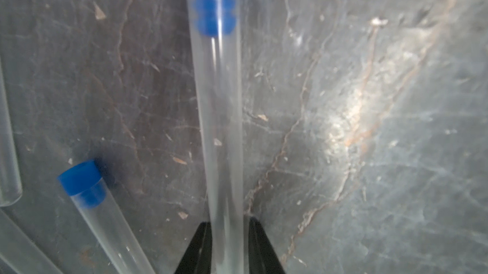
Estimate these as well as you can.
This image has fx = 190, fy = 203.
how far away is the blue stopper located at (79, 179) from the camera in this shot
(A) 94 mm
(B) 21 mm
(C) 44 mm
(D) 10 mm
A

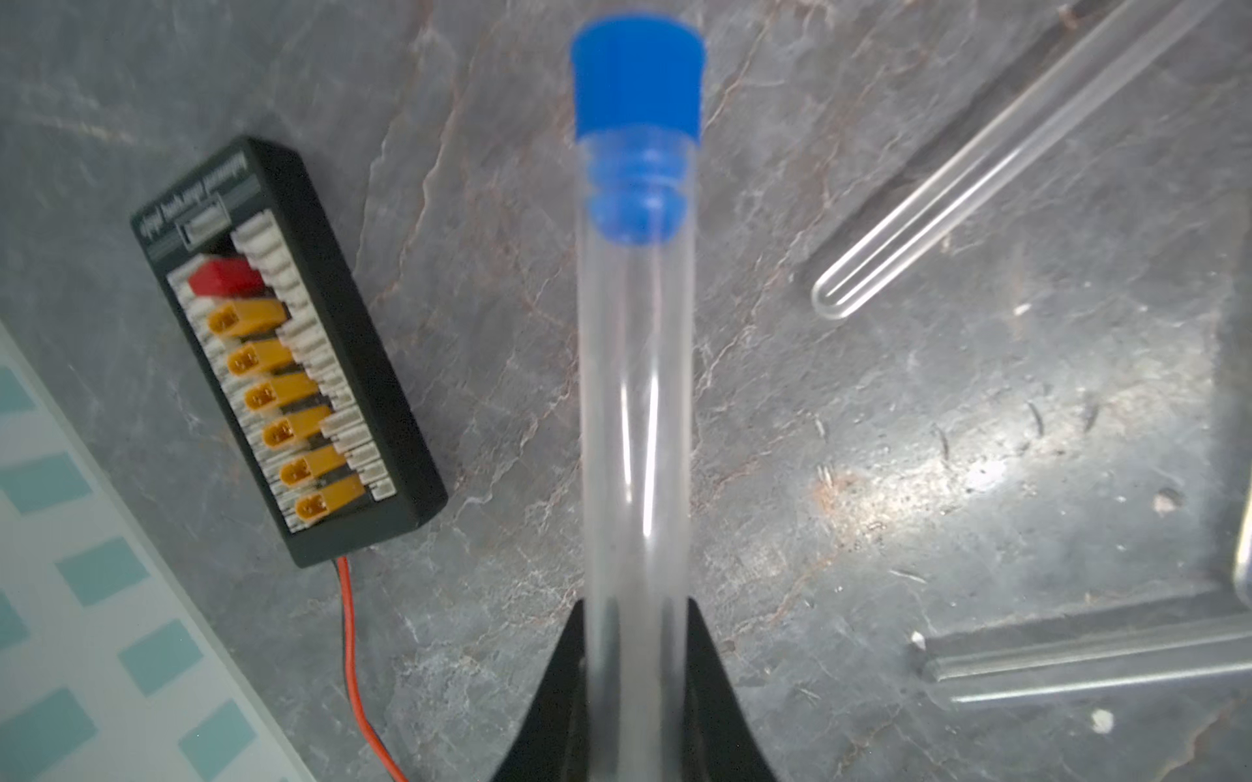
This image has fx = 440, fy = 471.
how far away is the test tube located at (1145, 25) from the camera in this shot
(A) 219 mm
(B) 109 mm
B

